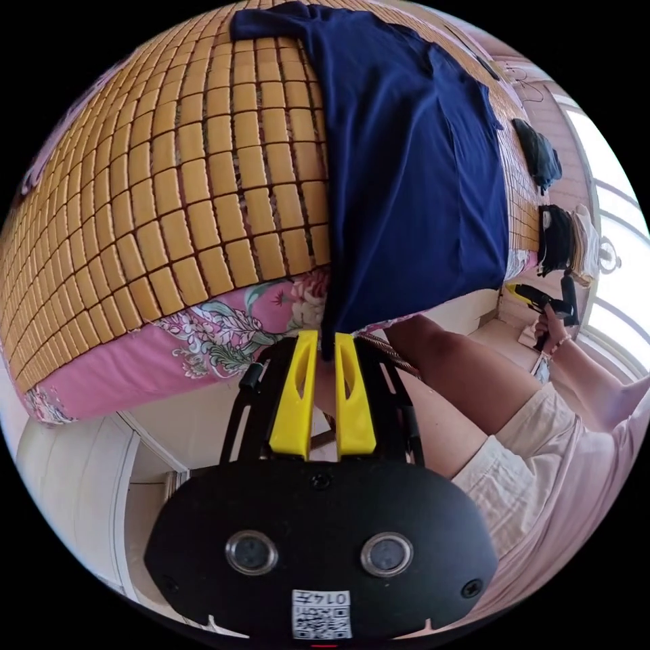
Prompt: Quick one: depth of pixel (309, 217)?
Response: 151 mm

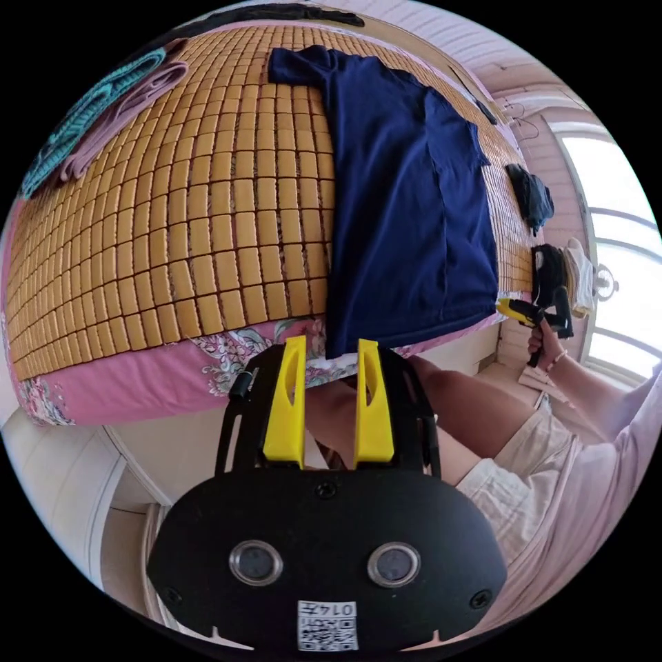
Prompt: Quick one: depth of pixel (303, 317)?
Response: 222 mm

